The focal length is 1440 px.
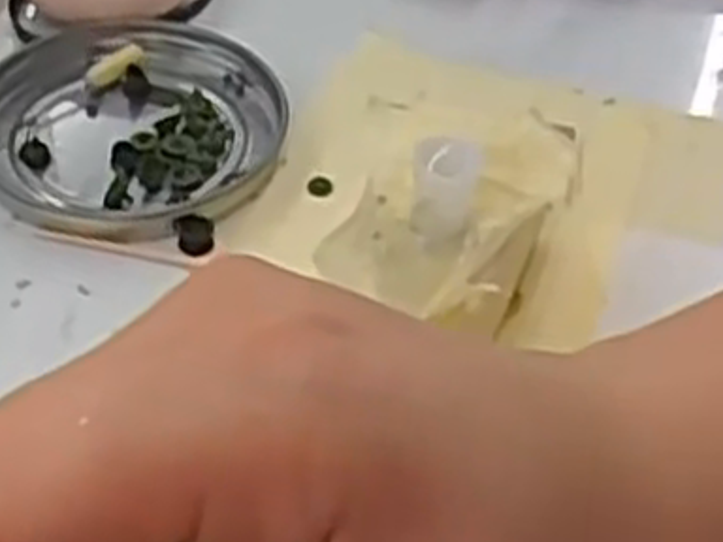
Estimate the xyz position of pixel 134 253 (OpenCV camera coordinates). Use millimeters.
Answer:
(-53, -4, 335)

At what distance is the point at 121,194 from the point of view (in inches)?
13.78

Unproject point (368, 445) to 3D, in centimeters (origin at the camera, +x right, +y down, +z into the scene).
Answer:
(0.1, 1.9, 15.7)

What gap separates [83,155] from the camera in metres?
0.366

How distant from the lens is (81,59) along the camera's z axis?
15.28 inches

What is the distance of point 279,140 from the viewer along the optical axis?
1.221ft

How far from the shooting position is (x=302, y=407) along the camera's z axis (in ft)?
0.509

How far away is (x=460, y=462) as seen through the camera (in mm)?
162

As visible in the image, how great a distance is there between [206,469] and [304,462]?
0.035ft

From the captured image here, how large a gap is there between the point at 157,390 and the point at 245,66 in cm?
24.0

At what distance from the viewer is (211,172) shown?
14.10 inches

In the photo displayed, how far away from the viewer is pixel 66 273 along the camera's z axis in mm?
330

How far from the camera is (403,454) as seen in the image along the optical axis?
0.521ft

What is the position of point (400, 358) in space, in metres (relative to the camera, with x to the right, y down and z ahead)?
(0.004, 0.010, 0.163)
